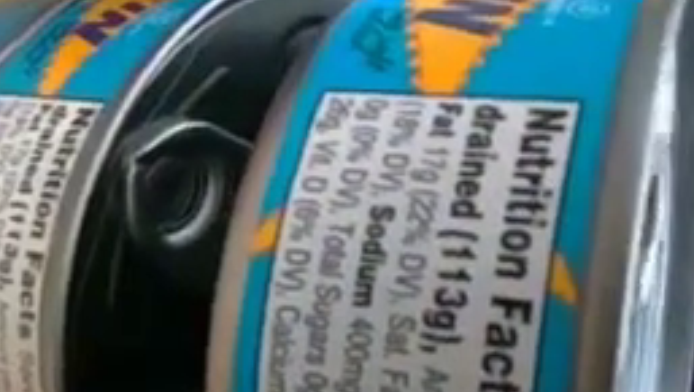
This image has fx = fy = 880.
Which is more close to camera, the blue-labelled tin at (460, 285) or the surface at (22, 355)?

The blue-labelled tin at (460, 285)

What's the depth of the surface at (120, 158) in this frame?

About 9.4 centimeters

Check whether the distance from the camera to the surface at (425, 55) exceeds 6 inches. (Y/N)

N

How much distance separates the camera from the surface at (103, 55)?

About 10.1 centimeters

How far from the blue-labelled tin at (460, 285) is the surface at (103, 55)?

About 5.3 centimeters

